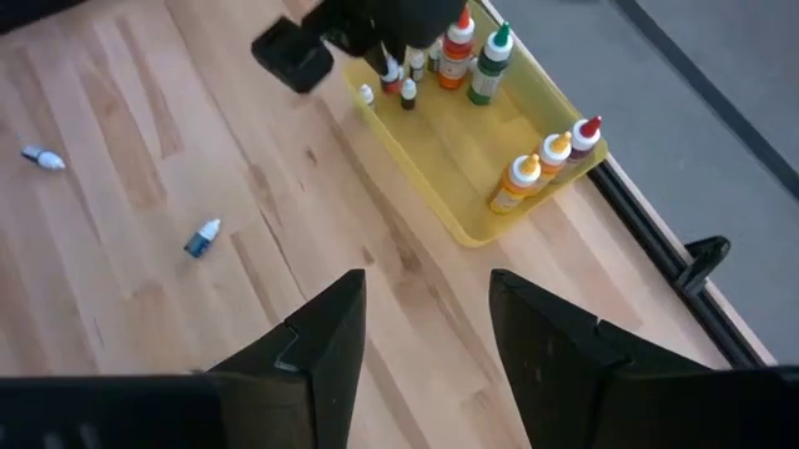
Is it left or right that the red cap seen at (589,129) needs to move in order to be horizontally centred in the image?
Left.
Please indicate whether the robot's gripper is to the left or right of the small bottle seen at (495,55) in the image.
Left.
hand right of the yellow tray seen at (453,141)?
No.
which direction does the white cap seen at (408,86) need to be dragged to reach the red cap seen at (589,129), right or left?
Right.
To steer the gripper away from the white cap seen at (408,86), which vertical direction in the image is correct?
Down.
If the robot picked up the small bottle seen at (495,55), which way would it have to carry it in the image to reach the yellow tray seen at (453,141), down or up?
Down.
